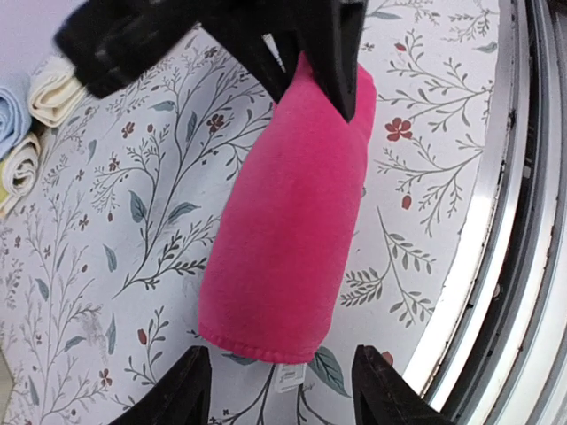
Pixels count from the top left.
<question>Between the spot at (405, 312) and the towel at (288, 212), which is at greater depth?</question>
<answer>spot at (405, 312)</answer>
<question>quick q: the spot at (394, 214) under 200 mm from the cam? Reply YES or NO.</question>
<answer>YES</answer>
<question>Which of the spot at (30, 134) and the spot at (79, 249) is at the greater distance from the camera?</question>
<answer>spot at (30, 134)</answer>
<question>What's farther from the viewpoint: the spot at (480, 374) or the spot at (26, 197)?</question>
<answer>spot at (26, 197)</answer>
<question>the depth at the spot at (173, 180) (mm)? Digits only.</question>
<answer>212</answer>
<question>Please determine how far apart the spot at (405, 312) and the towel at (288, 212) are. I need it in mm. Digits only.</question>
<answer>88</answer>
